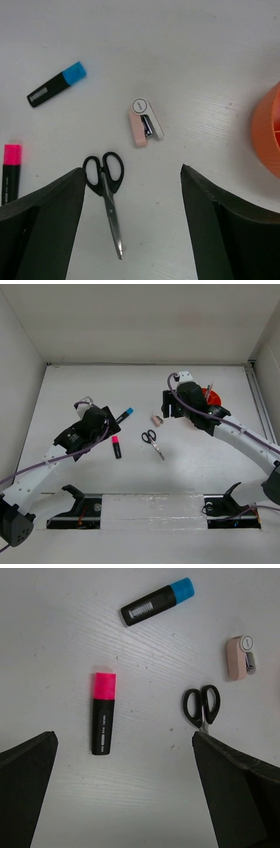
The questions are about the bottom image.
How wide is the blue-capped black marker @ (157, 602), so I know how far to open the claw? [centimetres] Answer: Somewhere near 2.6 centimetres.
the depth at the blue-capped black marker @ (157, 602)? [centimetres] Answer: The camera is 28.7 centimetres from the blue-capped black marker @ (157, 602).
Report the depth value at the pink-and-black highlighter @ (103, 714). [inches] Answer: Around 11.0 inches.
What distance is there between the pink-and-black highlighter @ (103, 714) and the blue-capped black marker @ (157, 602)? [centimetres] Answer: I'd say 15.6 centimetres.
